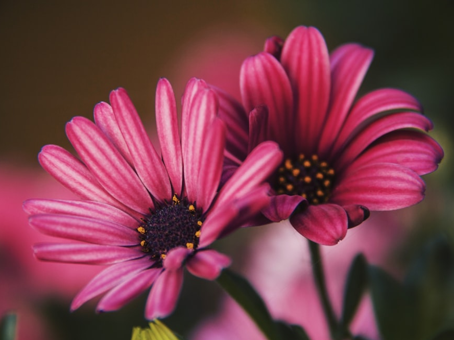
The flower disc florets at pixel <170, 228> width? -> 0.013 m
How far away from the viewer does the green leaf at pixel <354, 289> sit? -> 0.200 m
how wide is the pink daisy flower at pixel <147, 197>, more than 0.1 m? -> no
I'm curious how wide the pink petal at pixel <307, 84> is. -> 0.008 m
